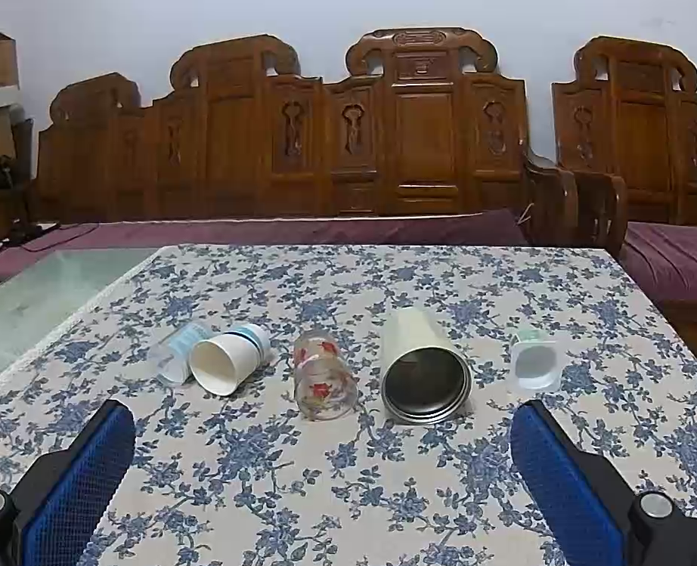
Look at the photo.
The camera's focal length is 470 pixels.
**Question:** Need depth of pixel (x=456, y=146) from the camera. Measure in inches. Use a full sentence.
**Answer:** The z-distance from the camera to pixel (x=456, y=146) is 58.7 in.

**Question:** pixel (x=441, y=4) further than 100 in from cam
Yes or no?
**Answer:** no

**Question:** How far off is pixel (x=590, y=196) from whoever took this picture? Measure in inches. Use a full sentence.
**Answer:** Pixel (x=590, y=196) appears at a camera distance of 40.4 in.

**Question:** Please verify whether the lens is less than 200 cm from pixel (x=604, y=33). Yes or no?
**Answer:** yes

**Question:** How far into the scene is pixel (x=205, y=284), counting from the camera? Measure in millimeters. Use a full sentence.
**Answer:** In camera coordinates, pixel (x=205, y=284) has a depth of 826 mm.

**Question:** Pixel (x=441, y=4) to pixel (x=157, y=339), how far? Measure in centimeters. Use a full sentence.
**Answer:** As the crow flies, pixel (x=441, y=4) to pixel (x=157, y=339) is 142.8 cm.

